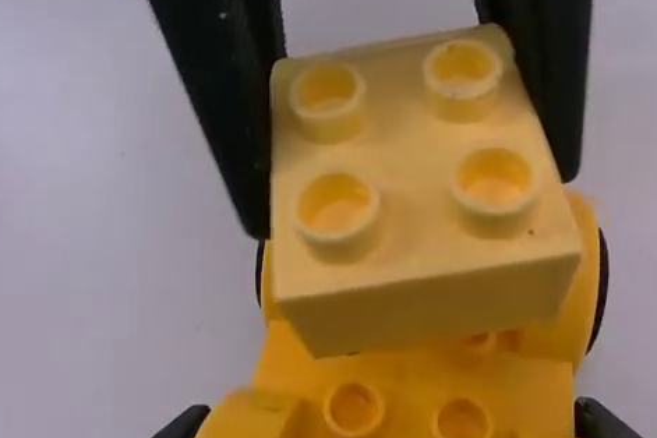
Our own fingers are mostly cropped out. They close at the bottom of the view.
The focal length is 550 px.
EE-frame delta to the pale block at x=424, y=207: right: 4 millimetres, up: 49 millimetres, back: 15 millimetres
